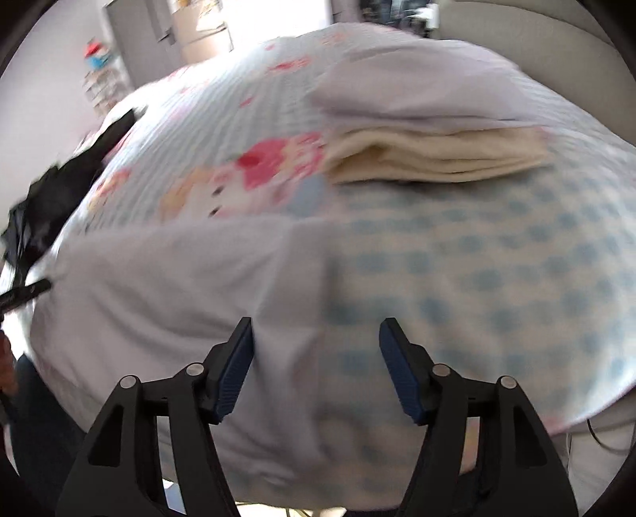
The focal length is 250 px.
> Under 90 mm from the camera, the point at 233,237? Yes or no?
no
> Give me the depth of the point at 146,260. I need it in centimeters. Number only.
14
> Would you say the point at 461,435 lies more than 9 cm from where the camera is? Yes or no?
no
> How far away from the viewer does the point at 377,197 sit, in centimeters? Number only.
19
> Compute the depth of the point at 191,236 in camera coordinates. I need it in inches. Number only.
6
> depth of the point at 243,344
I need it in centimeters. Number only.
10
